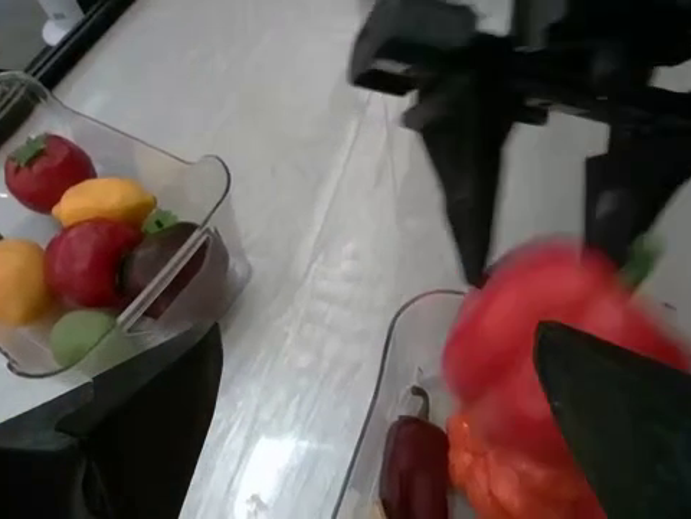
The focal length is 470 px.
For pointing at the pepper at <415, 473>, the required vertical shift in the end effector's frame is down.
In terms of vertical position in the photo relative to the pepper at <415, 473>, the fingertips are further up.
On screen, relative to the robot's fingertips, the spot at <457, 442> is lower.
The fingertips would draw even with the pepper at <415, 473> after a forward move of 4.6 in.
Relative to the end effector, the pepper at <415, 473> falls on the right.
